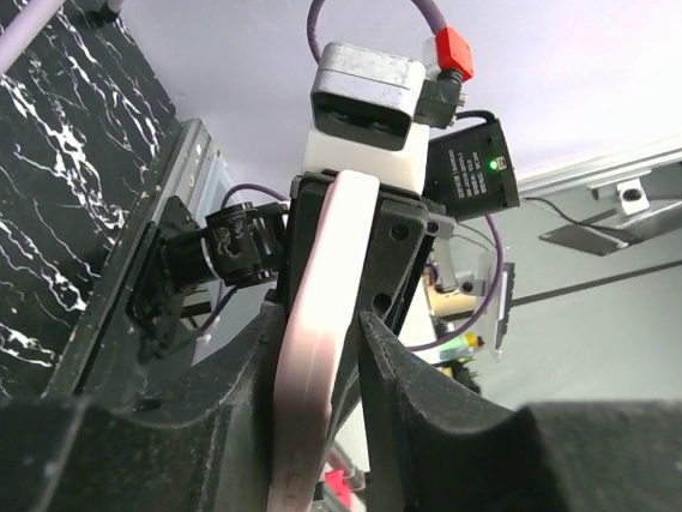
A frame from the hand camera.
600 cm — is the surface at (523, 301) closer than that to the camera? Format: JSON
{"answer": true}

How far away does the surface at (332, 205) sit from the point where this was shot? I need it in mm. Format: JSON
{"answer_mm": 138}

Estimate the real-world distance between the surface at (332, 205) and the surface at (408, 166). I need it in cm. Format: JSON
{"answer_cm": 9}

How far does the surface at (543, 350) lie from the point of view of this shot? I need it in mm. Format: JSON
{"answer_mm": 2731}

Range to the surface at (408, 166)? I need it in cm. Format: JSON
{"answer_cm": 22}

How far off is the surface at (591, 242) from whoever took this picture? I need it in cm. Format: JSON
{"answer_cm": 71}

